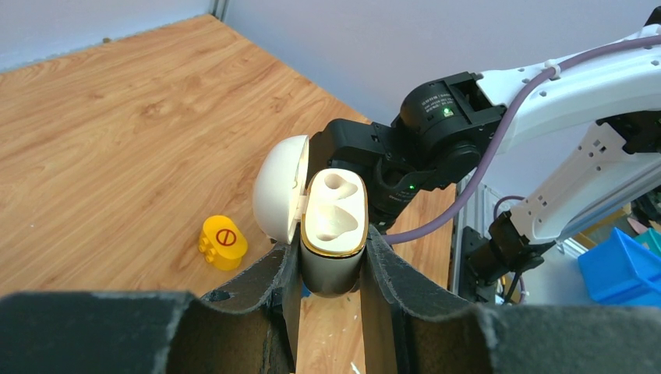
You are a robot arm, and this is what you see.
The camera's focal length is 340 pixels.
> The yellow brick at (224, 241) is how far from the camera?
Estimated at 39.8 cm.
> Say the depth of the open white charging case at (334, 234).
Approximately 11.2 cm.
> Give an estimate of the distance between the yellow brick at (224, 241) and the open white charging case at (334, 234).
That's roughly 31.8 cm.
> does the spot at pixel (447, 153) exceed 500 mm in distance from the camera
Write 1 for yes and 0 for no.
0
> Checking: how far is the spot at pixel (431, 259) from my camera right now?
It's about 59.5 cm away.
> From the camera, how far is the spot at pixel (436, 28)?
About 69.8 cm from the camera.
